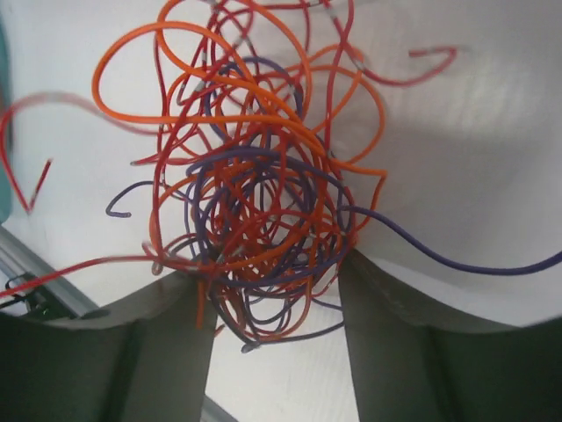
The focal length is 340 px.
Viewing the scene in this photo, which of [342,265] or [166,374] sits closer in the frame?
[166,374]

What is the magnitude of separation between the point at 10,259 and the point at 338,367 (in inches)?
20.98

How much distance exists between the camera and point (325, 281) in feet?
0.574

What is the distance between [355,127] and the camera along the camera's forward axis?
144 mm

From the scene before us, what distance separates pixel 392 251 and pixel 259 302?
8.5 cm

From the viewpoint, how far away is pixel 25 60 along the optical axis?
0.951 ft

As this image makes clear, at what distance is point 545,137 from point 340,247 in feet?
0.257

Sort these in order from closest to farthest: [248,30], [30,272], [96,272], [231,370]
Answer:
1. [248,30]
2. [231,370]
3. [96,272]
4. [30,272]

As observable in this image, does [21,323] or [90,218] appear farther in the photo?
[90,218]

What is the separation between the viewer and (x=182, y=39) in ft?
0.604

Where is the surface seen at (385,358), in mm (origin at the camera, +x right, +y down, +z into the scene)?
(24, 37, 84)

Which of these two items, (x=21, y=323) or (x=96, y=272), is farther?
(x=96, y=272)

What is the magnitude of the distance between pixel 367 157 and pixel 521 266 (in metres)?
0.069

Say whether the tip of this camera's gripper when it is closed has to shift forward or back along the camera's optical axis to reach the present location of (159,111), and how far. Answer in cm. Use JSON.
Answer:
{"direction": "forward", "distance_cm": 6.2}

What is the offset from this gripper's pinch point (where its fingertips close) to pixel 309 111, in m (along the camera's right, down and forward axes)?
(0.012, -0.061, 0.004)

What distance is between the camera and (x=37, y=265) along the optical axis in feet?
1.409

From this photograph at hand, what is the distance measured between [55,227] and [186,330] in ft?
1.115

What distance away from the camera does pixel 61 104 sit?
276 mm

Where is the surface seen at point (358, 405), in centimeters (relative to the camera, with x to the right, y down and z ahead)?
(2.4, 6.5, 11.3)

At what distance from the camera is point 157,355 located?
0.072 m

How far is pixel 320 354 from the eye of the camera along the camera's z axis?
0.631 ft

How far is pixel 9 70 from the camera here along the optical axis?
1.027ft

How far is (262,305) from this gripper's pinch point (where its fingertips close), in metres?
0.061

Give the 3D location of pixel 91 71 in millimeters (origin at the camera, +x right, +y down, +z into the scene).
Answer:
(-137, -97, 239)

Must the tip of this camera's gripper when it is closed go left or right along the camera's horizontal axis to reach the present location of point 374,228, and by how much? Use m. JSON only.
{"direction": "right", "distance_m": 0.040}

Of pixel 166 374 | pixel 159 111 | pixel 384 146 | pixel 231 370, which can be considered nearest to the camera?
pixel 166 374
